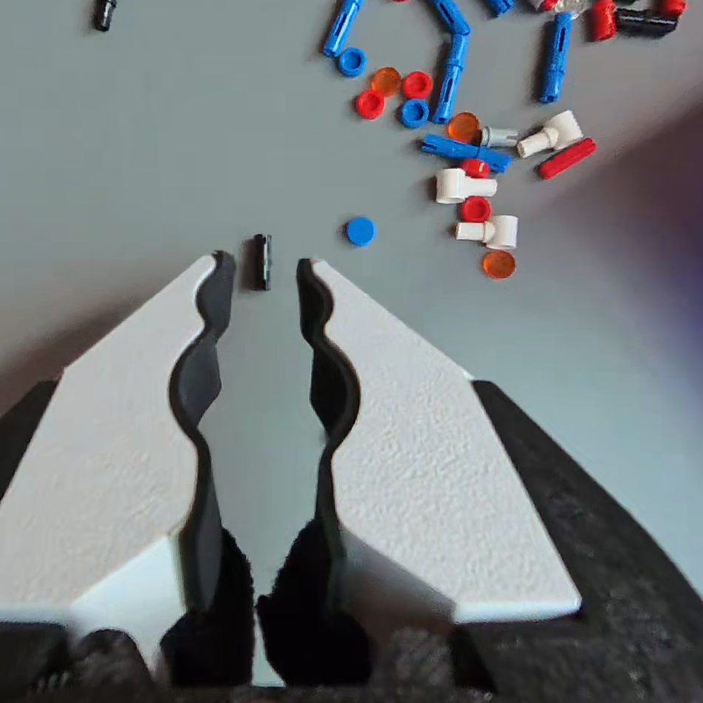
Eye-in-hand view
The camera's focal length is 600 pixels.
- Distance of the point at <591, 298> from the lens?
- 177 millimeters.
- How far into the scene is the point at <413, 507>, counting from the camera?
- 77 millimeters.
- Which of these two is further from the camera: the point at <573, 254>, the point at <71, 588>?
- The point at <573, 254>.
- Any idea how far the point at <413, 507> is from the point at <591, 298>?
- 121 millimeters.
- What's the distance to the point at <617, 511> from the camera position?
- 80 millimeters.
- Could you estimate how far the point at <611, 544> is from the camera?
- 76 millimeters.
